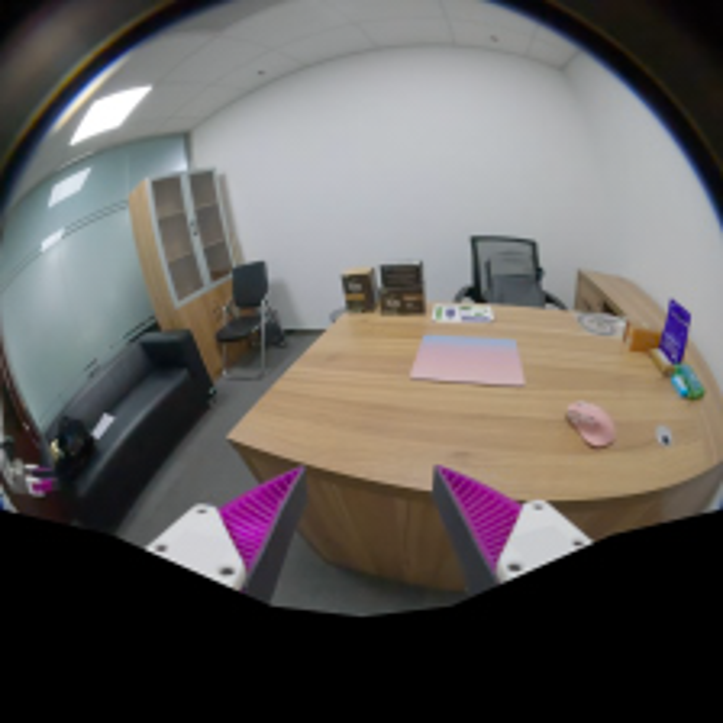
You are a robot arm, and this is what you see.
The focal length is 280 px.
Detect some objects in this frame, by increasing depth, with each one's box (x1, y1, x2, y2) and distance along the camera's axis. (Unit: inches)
1. pink computer mouse: [565, 400, 616, 449]; 14.1 in
2. pink mouse pad: [410, 336, 526, 387]; 25.4 in
3. brown cardboard box: [378, 261, 423, 290]; 34.5 in
4. brown cardboard box: [381, 287, 426, 316]; 36.2 in
5. brown cardboard box: [342, 268, 378, 313]; 37.2 in
6. wooden cabinet: [575, 271, 626, 316]; 44.9 in
7. black mesh office chair: [455, 236, 565, 310]; 52.8 in
8. wooden cabinet: [129, 171, 239, 378]; 65.8 in
9. black mesh office chair: [216, 261, 284, 381]; 98.6 in
10. black bag: [265, 320, 284, 345]; 100.7 in

